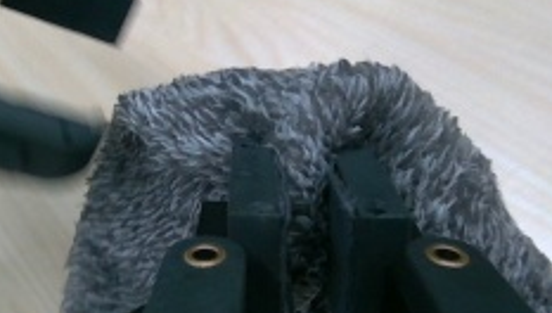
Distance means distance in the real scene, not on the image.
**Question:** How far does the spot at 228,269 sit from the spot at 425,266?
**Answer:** I get 2.6 cm.

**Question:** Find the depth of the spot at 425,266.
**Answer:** Looks like 7.0 cm.

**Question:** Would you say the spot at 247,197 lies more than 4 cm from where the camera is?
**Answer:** yep

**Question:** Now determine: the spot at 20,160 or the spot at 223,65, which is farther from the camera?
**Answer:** The spot at 223,65, it's more distant.

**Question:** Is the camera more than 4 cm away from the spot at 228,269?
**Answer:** yep

